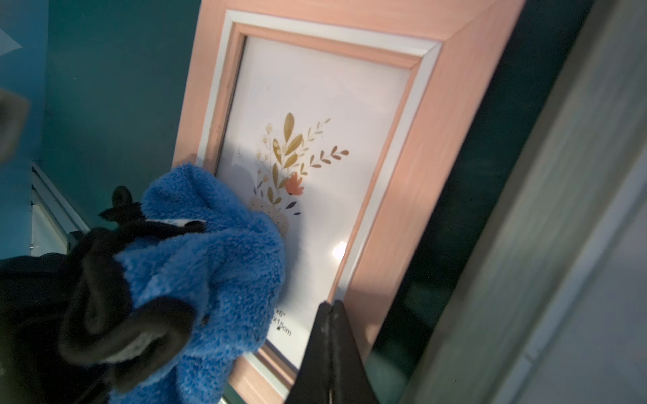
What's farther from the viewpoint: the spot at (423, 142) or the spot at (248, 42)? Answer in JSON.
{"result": "spot at (248, 42)"}
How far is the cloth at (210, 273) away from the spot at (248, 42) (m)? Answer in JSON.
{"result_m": 0.111}
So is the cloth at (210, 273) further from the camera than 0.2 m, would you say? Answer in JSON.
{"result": false}
